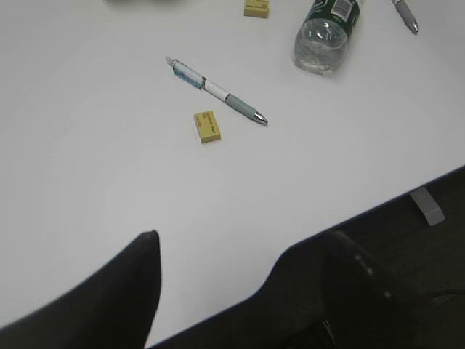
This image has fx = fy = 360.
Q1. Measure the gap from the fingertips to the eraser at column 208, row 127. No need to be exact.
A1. 0.27 metres

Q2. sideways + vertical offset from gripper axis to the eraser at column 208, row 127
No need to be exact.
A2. left 0.03 metres, down 0.03 metres

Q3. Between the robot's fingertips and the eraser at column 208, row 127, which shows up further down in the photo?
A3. the robot's fingertips

